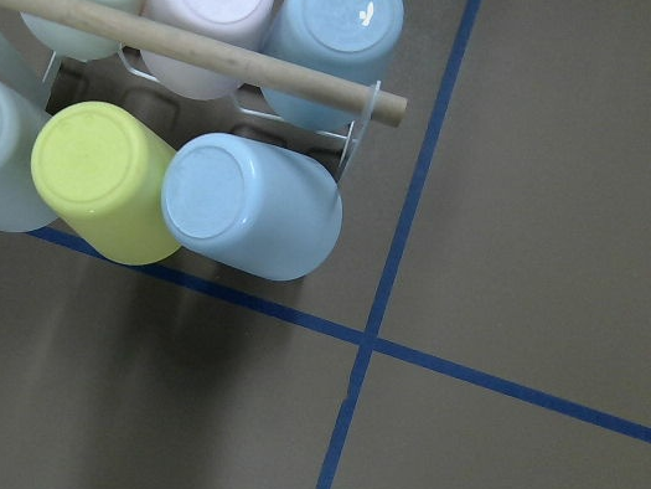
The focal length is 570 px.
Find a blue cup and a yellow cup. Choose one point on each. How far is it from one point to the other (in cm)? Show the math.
Blue cup: at (252, 205), depth ≈ 25.7 cm
Yellow cup: at (98, 161), depth ≈ 26.2 cm
Offset across the image ≈ 7.3 cm
Depth offset = 26.2 - 25.7 = 0.5 cm
Straight-line distance = √(offset across the image² + depth offset²) = √(7.3² + 0.5²) = 7.3 cm
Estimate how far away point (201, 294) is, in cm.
41.6
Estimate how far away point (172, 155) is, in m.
0.297
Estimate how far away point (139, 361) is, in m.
0.409
